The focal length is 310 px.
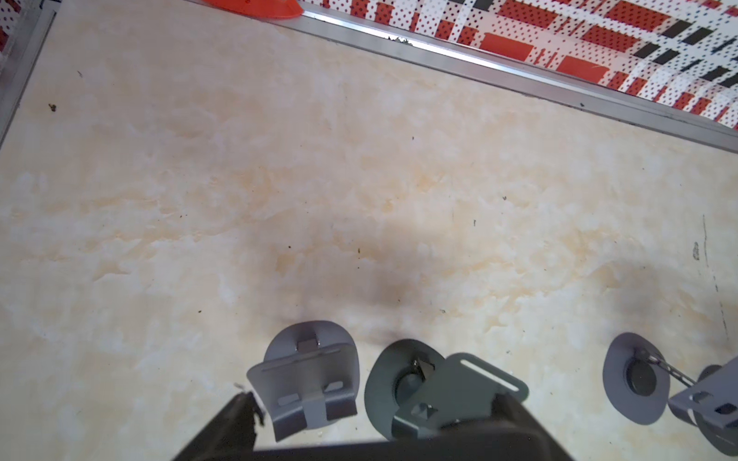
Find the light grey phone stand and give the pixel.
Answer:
(306, 388)

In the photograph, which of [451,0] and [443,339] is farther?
[451,0]

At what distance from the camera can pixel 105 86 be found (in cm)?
29.4

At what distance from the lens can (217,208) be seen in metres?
0.290

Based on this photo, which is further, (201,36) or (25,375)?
(201,36)

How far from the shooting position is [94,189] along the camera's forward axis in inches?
10.79

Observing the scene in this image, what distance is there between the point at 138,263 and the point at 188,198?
65mm

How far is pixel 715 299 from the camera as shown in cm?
37.3

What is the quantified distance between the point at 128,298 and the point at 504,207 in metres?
0.368

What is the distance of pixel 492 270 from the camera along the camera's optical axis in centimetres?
32.7

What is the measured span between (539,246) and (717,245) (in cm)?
25.9

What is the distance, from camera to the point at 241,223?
0.291m

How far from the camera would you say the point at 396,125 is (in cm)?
34.2

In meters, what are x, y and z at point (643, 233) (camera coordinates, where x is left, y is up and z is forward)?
(-0.332, -0.004, 0.373)

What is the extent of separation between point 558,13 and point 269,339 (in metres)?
0.459

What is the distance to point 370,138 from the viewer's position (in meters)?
0.333

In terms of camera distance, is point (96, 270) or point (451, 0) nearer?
point (96, 270)

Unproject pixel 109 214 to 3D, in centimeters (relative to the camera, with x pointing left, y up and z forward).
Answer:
(22.4, 1.3, 27.2)
